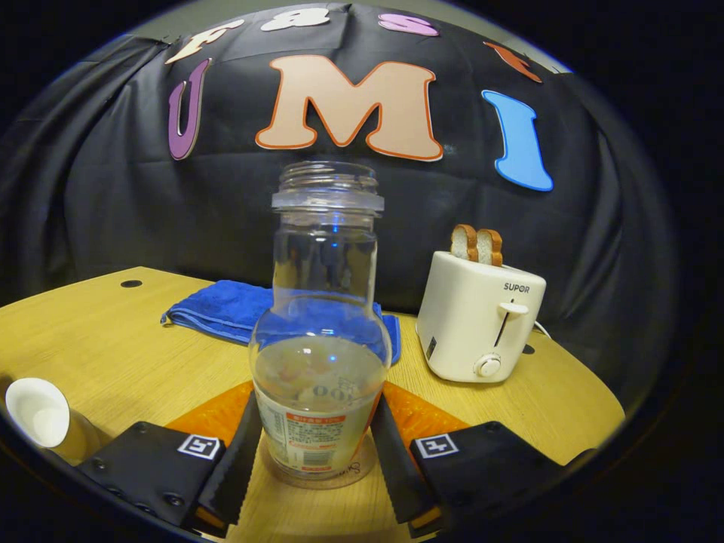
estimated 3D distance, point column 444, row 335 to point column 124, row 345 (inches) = 17
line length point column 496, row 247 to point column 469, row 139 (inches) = 11
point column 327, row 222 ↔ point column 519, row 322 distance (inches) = 10
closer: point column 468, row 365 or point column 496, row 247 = point column 468, row 365
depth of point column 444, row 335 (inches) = 11
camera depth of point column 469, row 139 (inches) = 15
